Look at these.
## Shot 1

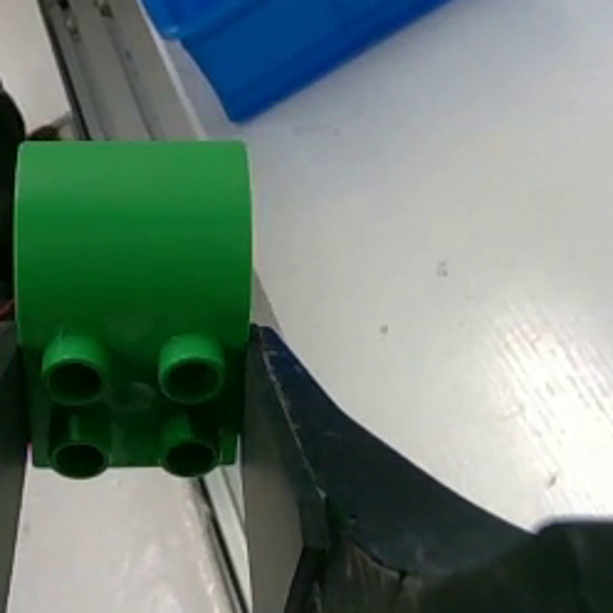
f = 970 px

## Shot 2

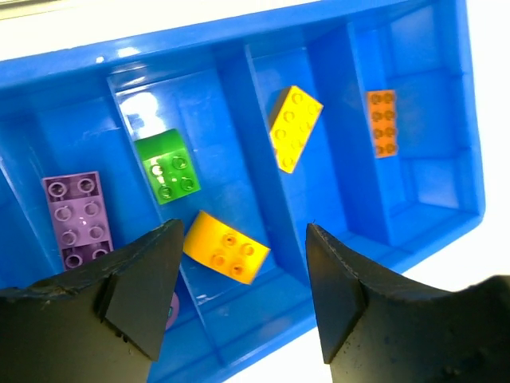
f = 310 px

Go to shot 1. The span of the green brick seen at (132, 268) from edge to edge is 31 mm.
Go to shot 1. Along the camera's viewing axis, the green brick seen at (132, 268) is 128 mm out.
